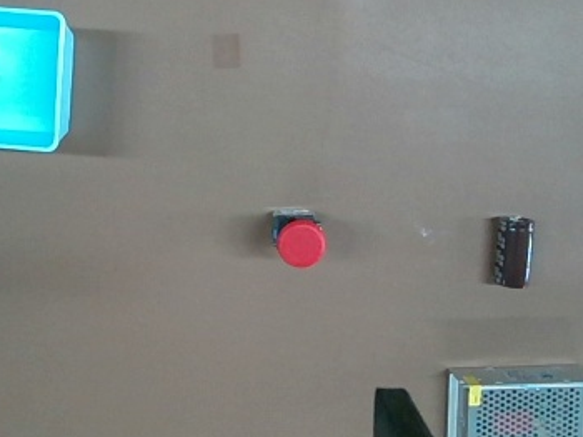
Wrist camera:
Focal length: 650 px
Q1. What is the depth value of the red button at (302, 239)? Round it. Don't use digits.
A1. fifty-two centimetres

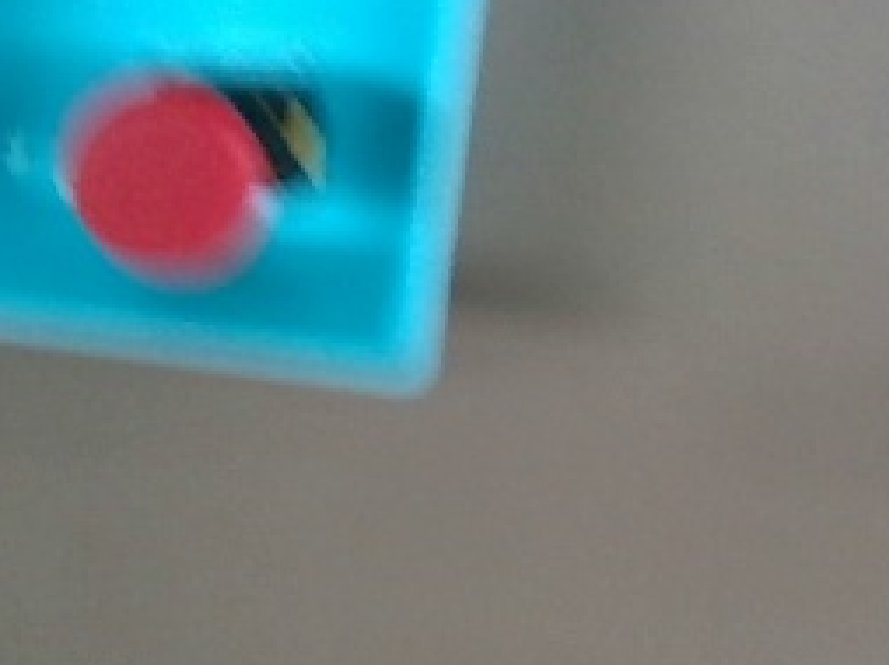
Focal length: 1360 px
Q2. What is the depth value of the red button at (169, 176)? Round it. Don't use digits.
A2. twenty-six centimetres

